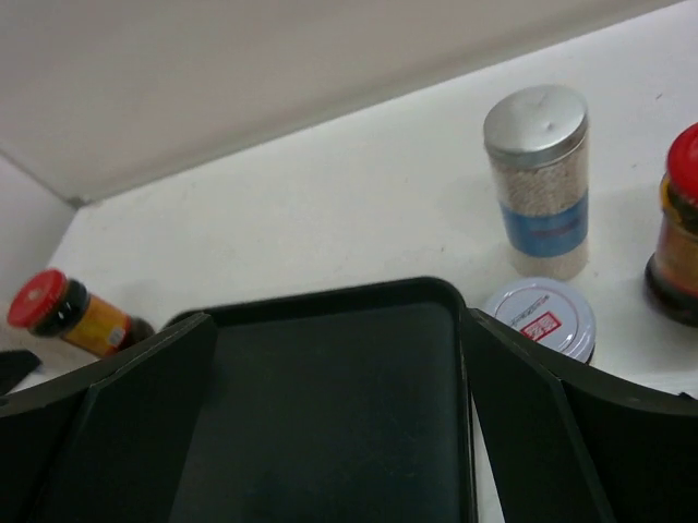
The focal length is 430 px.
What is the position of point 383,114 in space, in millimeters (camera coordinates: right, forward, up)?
(43, 571, 201)

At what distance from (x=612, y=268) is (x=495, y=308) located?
0.145 meters

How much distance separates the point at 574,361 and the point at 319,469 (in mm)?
296

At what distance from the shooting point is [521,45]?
53.0 cm

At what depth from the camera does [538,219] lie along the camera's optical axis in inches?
11.28

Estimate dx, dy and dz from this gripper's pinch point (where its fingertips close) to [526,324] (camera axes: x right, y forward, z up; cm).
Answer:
(10.4, 9.4, -1.4)

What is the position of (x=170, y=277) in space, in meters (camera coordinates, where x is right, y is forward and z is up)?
(-0.240, 0.569, -0.016)

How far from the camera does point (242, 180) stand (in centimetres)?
62.7

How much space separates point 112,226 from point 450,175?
1.881 ft

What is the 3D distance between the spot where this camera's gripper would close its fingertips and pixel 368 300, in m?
0.253

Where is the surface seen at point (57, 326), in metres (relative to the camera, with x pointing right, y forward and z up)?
(-0.289, 0.418, -0.060)

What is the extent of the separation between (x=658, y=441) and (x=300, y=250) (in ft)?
1.487

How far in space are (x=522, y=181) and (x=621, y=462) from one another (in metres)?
0.227

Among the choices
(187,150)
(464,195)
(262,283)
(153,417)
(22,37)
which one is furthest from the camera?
(187,150)

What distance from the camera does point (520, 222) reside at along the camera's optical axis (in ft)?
0.977

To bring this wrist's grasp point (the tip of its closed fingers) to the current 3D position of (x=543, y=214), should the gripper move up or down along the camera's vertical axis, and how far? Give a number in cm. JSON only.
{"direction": "up", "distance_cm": 5.3}

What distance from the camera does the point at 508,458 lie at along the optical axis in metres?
0.105

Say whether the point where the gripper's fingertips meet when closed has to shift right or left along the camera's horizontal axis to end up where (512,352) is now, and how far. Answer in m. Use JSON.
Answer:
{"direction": "right", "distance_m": 0.043}

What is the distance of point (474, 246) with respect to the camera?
399 mm

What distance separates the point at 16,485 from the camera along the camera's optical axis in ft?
0.204

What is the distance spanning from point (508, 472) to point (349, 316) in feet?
1.020

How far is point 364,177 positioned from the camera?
1.699 ft

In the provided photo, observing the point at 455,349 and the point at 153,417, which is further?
the point at 455,349

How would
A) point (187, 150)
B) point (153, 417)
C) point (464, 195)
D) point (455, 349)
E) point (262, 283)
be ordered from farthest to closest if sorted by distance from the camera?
point (187, 150), point (262, 283), point (464, 195), point (455, 349), point (153, 417)

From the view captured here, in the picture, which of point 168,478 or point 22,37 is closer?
point 168,478

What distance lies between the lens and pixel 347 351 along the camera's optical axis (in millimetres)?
393

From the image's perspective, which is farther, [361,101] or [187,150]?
[187,150]
